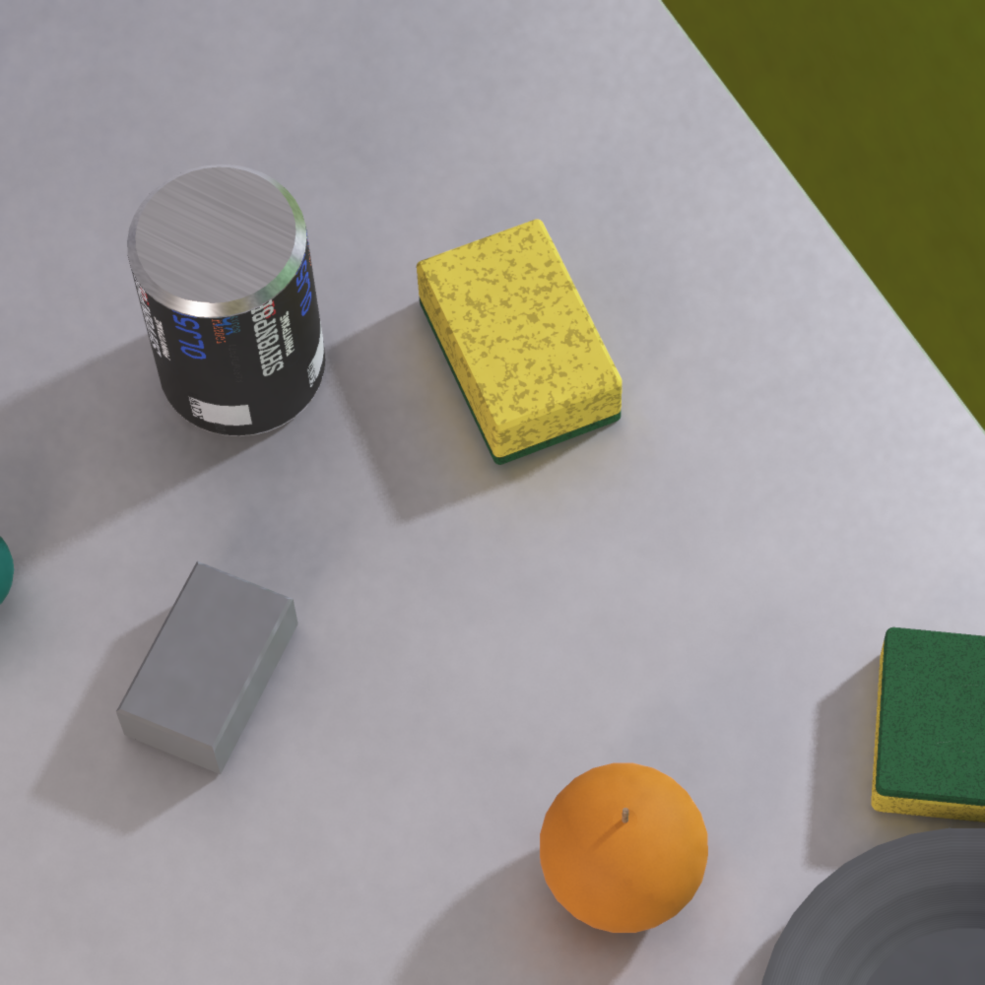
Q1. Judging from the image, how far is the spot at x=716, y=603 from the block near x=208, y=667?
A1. approx 21.7 cm

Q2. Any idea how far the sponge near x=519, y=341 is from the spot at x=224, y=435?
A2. My estimate is 13.7 cm.

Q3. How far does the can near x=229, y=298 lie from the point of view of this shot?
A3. 114.0 cm or so.

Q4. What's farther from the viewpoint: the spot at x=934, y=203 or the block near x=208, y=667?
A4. It's the spot at x=934, y=203.

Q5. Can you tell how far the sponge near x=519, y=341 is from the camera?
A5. The camera is 121.7 cm from the sponge near x=519, y=341.

